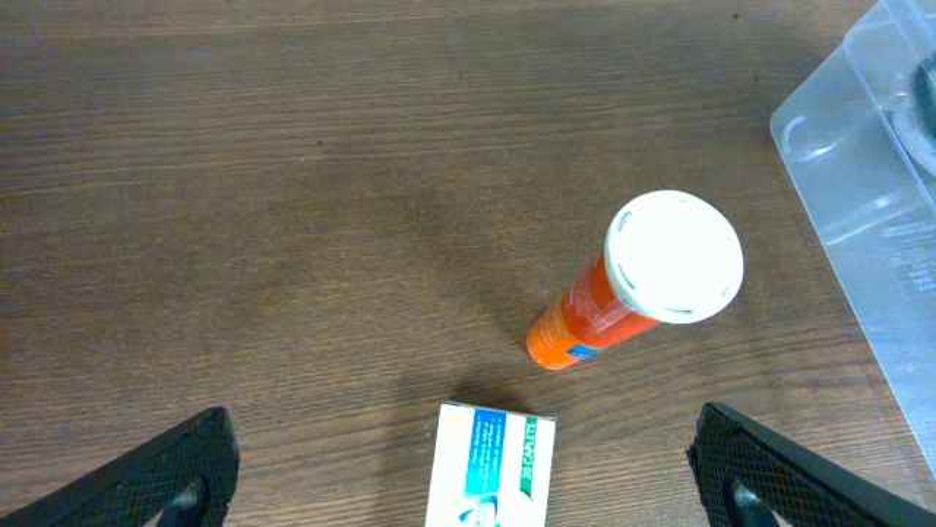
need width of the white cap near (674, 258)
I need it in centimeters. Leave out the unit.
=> 3.4
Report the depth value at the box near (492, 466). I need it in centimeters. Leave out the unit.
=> 19.8
